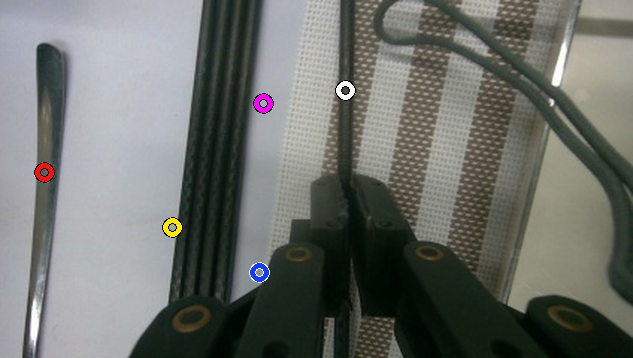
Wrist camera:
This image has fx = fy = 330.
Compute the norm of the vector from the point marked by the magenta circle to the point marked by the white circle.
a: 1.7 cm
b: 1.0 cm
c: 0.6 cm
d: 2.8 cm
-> d
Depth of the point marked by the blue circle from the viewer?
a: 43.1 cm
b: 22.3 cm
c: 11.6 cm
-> c
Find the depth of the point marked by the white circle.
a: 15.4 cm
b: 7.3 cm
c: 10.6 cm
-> c
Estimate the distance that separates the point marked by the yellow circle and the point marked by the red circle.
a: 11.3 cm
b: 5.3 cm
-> b
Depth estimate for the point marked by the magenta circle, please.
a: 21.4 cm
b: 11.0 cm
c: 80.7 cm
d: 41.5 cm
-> b
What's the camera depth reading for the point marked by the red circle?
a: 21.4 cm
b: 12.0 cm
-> b
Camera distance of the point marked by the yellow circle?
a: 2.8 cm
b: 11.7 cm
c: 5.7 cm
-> b
